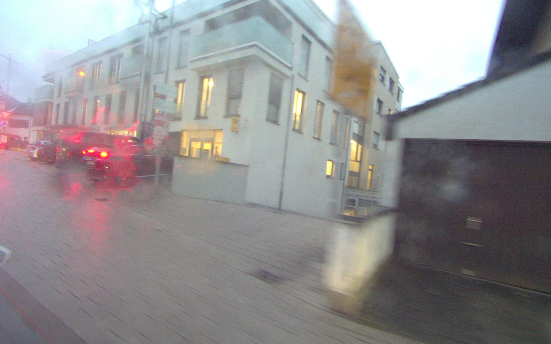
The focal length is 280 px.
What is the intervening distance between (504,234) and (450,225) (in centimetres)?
76

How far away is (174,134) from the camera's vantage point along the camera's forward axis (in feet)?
58.0

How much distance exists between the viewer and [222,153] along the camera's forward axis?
594 inches

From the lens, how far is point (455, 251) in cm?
500

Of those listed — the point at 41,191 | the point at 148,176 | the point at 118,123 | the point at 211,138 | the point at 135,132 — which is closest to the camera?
the point at 41,191

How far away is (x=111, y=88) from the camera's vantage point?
928 inches

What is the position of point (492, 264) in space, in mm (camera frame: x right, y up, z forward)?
(3603, -1366, 4738)

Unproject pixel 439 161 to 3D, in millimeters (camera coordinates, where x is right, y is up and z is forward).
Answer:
(2976, 316, 5174)

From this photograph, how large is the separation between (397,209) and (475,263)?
1468 millimetres

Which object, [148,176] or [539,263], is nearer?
[539,263]

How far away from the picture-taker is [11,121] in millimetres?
25177

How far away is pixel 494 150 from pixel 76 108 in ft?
109

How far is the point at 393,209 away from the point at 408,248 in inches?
29.4

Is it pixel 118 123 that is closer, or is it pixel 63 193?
pixel 63 193

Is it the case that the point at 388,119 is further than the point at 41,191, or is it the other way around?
the point at 41,191

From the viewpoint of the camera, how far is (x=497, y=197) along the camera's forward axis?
4737mm

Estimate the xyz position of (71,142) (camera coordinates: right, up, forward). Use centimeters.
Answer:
(-905, 157, 1250)

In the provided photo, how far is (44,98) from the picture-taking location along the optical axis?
3162 centimetres

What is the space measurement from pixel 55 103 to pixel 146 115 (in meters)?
19.8

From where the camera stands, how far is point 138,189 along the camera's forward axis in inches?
420

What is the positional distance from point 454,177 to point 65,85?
37071 millimetres

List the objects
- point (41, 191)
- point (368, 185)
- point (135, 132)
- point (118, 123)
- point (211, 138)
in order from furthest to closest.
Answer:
point (368, 185) → point (118, 123) → point (135, 132) → point (211, 138) → point (41, 191)

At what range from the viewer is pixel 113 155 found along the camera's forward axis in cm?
1031
